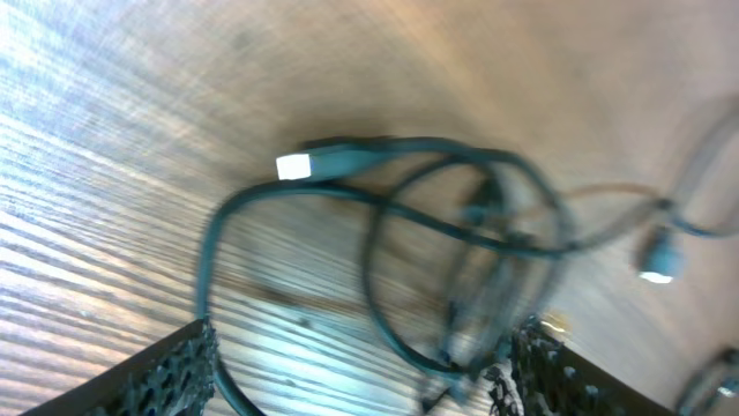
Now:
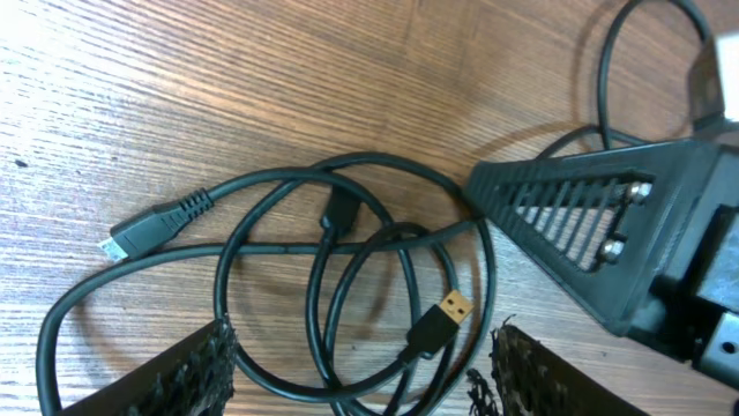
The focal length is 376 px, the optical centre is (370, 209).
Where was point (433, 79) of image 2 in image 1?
[591, 110]
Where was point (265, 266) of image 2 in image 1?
[395, 227]
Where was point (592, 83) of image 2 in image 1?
[681, 162]
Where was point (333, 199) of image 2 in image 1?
[478, 188]
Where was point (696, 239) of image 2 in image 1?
out of view
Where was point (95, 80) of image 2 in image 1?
out of view
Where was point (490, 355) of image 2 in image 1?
on the gripper
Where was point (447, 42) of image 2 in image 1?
[617, 81]
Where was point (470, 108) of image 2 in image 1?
[600, 147]
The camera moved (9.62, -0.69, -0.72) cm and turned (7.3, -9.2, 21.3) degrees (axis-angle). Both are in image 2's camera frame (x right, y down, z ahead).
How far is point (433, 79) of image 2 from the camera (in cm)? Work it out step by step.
Match in image 1: (591, 110)
Lens distortion: small
With the camera's turn undone = (591, 110) rotated by (-7.3, 9.2, -21.3) degrees = (620, 62)
Disparity in x = 620 - 433 = 187 px
Pixels from centre = 620 - 370 = 250 px
Depth = (focal length × move right - pixels from centre × move ahead) / disparity = (376 × 9.62 - 250 × (-0.72)) / 187 = (3617.12 - (-180)) / 187 = 3797.12 / 187 = 20.3 cm
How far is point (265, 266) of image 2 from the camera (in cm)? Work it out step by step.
Match in image 1: (395, 227)
Lens distortion: small
With the camera's turn undone = (395, 227) rotated by (-7.3, 9.2, -21.3) degrees = (470, 253)
Disparity in x = 470 - 265 = 205 px
Pixels from centre = 470 - 370 = 100 px
Depth = (focal length × move right - pixels from centre × move ahead) / disparity = (376 × 9.62 - 100 × (-0.72)) / 205 = (3617.12 - (-72)) / 205 = 3689.12 / 205 = 18.0 cm
